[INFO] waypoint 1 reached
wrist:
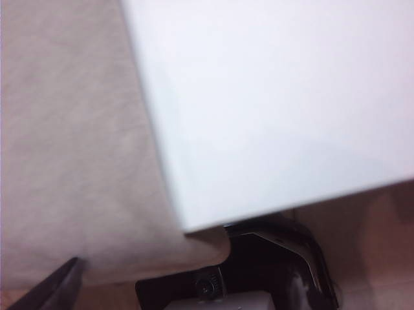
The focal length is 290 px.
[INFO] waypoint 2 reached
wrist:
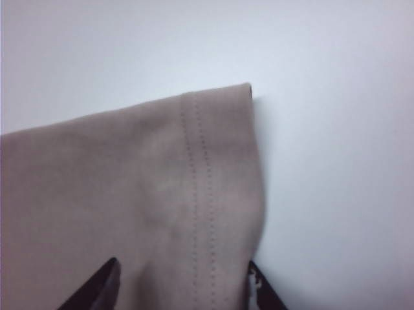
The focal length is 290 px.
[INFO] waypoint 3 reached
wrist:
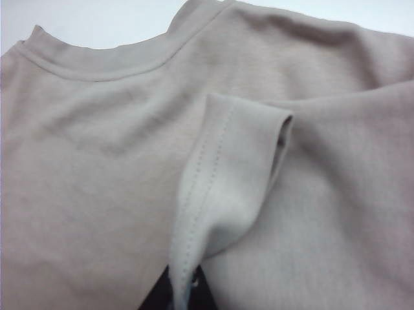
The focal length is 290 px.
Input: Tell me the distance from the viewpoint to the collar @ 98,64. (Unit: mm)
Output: 235
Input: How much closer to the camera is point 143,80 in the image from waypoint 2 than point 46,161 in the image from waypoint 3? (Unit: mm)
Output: 116
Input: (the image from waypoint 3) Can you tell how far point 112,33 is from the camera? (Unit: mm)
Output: 236
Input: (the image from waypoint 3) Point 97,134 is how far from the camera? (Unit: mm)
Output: 224
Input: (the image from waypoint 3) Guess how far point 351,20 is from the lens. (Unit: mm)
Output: 156
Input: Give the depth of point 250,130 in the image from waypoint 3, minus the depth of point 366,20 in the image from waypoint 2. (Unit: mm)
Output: 51
